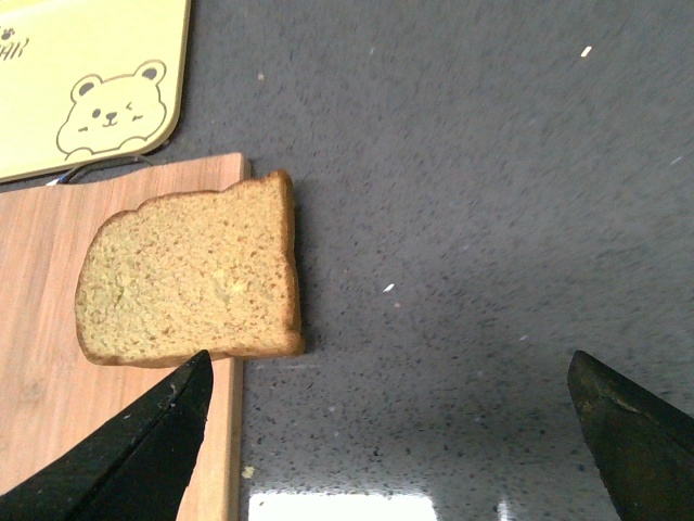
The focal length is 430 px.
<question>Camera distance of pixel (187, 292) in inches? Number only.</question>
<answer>9.9</answer>
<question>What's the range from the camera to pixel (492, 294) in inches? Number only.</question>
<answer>9.6</answer>
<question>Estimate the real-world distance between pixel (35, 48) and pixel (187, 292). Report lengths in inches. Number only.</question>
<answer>14.0</answer>
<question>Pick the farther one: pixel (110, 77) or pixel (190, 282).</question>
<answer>pixel (110, 77)</answer>
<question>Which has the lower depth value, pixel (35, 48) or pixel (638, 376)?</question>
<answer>pixel (638, 376)</answer>
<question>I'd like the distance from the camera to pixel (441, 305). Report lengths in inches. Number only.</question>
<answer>9.8</answer>
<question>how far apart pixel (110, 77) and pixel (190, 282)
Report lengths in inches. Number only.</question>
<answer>9.7</answer>
